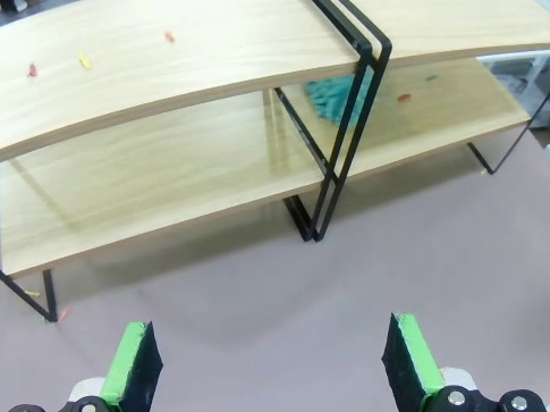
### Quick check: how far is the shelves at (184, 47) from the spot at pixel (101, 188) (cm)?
about 22.0cm

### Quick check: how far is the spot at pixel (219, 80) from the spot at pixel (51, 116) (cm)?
about 13.8cm

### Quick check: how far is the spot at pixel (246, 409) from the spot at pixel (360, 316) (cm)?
about 20.9cm

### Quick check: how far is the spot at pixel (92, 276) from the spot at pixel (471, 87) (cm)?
about 68.0cm

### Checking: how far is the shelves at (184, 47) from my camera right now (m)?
about 0.337m

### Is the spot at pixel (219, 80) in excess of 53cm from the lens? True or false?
false

